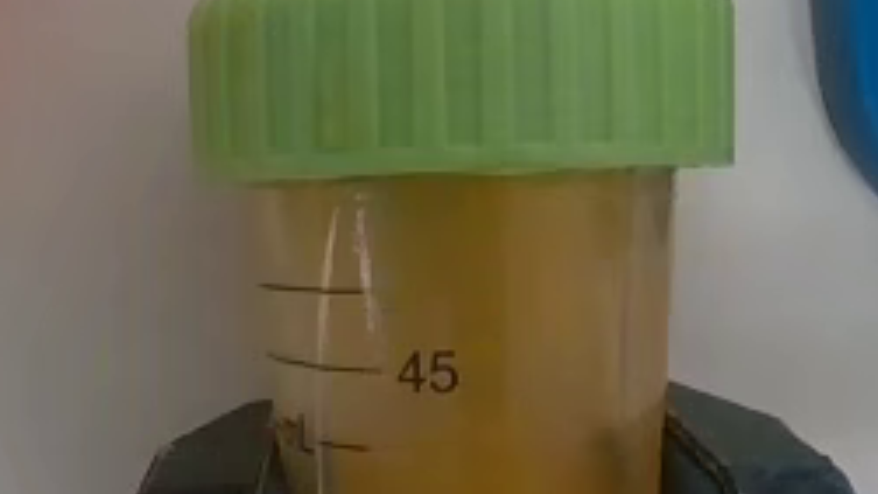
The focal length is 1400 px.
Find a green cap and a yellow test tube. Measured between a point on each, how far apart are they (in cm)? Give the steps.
Green cap: pixel (522, 61), depth ~ 7.7 cm
Yellow test tube: pixel (459, 131), depth ~ 7.8 cm
Offset across the image ~ 0.5 cm
Depth offset = 7.8 - 7.7 = 0.1 cm
Total distance = sqrt(offset across the image**2 + depth offset**2) = sqrt(0.5**2 + 0.1**2) = 0.5 cm
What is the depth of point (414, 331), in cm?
8.1
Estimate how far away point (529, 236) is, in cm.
8.0
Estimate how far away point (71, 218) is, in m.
0.100
